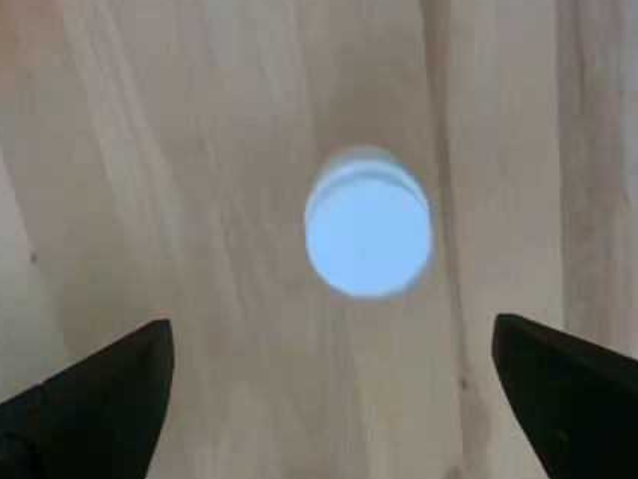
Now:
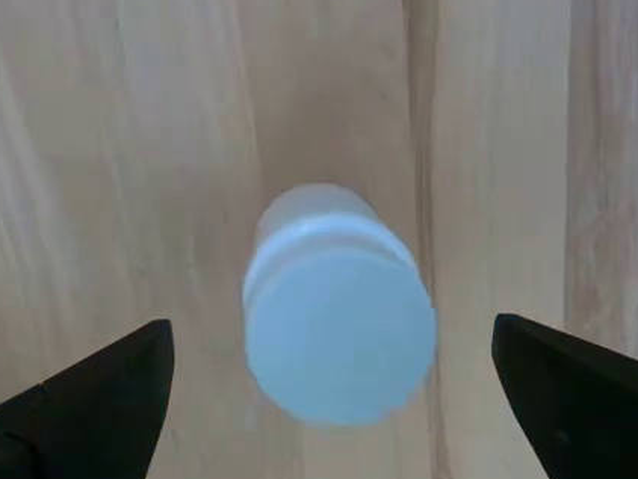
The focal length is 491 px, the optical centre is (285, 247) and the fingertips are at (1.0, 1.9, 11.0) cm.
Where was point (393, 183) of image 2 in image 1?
[419, 148]
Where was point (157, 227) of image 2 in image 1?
[241, 188]
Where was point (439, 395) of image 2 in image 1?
[460, 315]
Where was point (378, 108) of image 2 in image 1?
[405, 88]
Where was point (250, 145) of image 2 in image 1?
[307, 121]
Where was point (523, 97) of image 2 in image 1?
[520, 79]
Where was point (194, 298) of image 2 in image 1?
[269, 241]
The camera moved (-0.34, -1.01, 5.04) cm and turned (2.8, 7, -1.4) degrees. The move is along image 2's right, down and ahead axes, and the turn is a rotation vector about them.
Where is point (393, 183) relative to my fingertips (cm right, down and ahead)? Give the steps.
Match in image 1: (419, 148)
Lens distortion: small
Corrected for the turn = (419, 148) rotated by (-2.8, -7, 1.4) degrees = (357, 177)
Shift in x = 357 − 393 = -36 px
Pixels from centre = 357 − 285 = 72 px
Depth = (focal length × move right − pixels from centre × move ahead) ÷ shift = (491 × (-0.34) − 72 × 5.04) ÷ (-36) = (-166.94 − 362.88) ÷ (-36) = -529.82 ÷ (-36) = 14.7 cm
Right of the camera = (x − centre x) × depth ÷ focal length = (393 − 285) × 14.7 ÷ 491 = 3.2 cm
Down from the camera = (y − centre y) × depth ÷ focal length = (183 − 247) × 14.7 ÷ 491 = -1.9 cm
From the fingertips = (right, down, depth) − fingertips = (3.2, -1.9, 14.7) − (1.0, 1.9, 11.0) = (2.2, -3.8, 3.7) cm
Between the fingers? no
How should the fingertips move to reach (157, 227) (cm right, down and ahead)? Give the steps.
Match in image 1: (241, 188)
Lens distortion: small
Corrected for the turn = (241, 188) rotated by (-2.8, -7, 1.4) degrees = (181, 210)
Shift in x = 181 − 157 = 24 px
Pixels from centre = 181 − 285 = -104 px
Depth = (focal length × move right − pixels from centre × move ahead) ÷ shift = (491 × (-0.34) − (-104) × 5.04) ÷ 24 = (-166.94 − (-524.16)) ÷ 24 = 357.22 ÷ 24 = 14.9 cm
Right of the camera = (x − centre x) × depth ÷ focal length = (157 − 285) × 14.9 ÷ 491 = -3.9 cm
Down from the camera = (y − centre y) × depth ÷ focal length = (227 − 247) × 14.9 ÷ 491 = -0.6 cm
From the fingertips = (right, down, depth) − fingertips = (-3.9, -0.6, 14.9) − (1.0, 1.9, 11.0) = (-4.9, -2.5, 3.9) cm
Between the fingers? no
